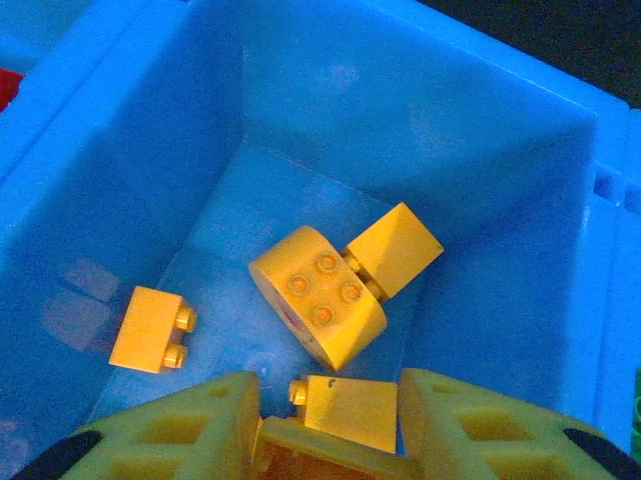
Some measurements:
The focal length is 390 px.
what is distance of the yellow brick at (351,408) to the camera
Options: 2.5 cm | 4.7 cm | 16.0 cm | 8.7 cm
16.0 cm
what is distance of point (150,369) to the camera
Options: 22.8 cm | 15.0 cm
15.0 cm
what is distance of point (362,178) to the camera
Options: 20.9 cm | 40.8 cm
20.9 cm
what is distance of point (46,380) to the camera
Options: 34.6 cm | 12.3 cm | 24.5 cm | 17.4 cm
12.3 cm
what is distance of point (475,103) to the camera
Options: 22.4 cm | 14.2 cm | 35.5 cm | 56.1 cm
14.2 cm
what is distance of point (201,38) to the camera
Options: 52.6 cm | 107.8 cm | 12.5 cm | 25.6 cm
12.5 cm
